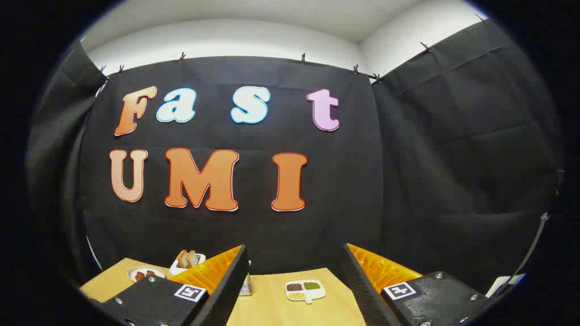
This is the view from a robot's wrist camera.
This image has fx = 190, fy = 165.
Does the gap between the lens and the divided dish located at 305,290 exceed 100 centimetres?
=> No.
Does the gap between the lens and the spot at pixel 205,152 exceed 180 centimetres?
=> No.
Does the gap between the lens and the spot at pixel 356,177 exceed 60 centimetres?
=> Yes.
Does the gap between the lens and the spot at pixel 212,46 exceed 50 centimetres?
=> Yes.
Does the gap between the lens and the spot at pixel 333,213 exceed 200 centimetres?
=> No.
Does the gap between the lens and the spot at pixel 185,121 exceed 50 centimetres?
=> Yes.
